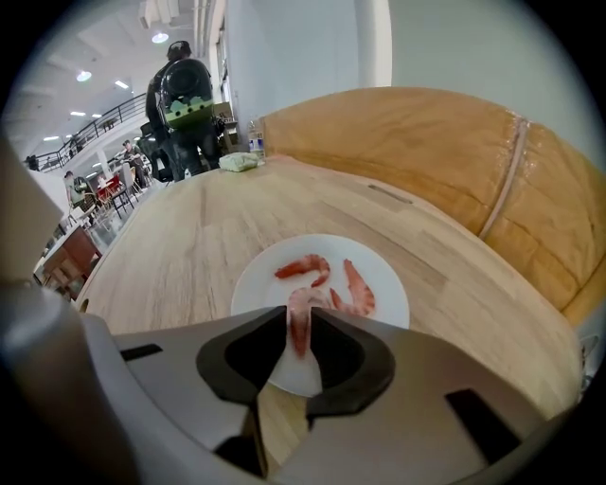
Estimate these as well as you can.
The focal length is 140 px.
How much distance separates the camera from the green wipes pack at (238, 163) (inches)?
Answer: Around 19.6 in.
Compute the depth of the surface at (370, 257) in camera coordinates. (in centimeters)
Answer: Its depth is about 15.0 cm.
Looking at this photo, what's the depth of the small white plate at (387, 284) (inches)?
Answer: It's 5.0 in away.
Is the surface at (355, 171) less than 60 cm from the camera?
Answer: yes
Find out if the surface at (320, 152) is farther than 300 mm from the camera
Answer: yes
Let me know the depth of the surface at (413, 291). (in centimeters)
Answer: I'd say 12.2 cm.
